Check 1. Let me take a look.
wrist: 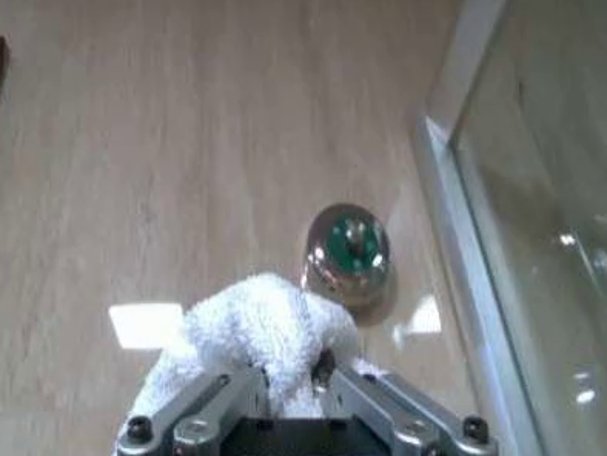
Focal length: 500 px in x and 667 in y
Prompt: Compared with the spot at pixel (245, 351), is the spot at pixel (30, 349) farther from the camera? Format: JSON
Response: {"result": true}

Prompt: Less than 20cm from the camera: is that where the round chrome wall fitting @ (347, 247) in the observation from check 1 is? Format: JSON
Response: {"result": false}

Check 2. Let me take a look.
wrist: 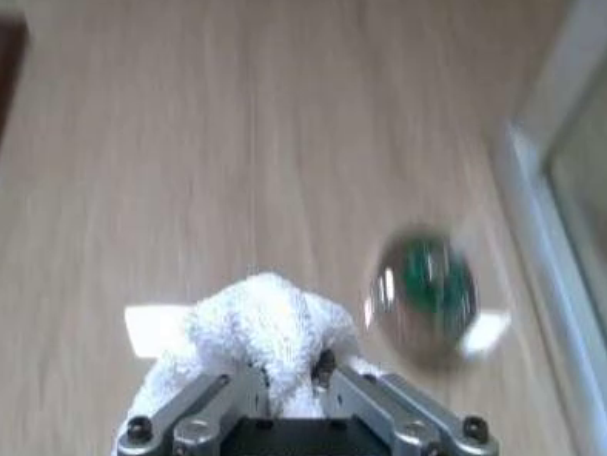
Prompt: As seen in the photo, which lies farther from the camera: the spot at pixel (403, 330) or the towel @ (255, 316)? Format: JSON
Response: {"result": "spot at pixel (403, 330)"}

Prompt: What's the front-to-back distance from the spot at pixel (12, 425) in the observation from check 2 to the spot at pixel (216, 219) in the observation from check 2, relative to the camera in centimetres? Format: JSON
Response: {"result_cm": 8.3}

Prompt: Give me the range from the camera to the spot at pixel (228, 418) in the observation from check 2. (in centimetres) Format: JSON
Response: {"result_cm": 14.4}

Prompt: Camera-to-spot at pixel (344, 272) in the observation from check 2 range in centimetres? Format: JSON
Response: {"result_cm": 38.2}

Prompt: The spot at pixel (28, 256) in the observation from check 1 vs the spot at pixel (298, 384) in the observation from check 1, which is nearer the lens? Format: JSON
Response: {"result": "spot at pixel (298, 384) in the observation from check 1"}

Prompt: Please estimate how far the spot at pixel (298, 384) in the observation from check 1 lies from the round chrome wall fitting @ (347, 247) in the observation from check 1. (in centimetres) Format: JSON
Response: {"result_cm": 22.2}

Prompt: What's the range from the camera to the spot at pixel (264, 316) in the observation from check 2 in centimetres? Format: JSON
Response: {"result_cm": 18.6}

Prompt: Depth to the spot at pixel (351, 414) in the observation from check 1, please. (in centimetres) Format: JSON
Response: {"result_cm": 16.3}

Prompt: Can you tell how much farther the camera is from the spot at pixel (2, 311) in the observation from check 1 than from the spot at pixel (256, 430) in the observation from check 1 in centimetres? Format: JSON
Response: {"result_cm": 22.3}

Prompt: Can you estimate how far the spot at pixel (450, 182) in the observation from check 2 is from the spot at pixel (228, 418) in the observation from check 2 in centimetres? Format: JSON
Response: {"result_cm": 33.8}

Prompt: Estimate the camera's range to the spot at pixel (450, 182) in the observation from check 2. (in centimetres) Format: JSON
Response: {"result_cm": 44.0}

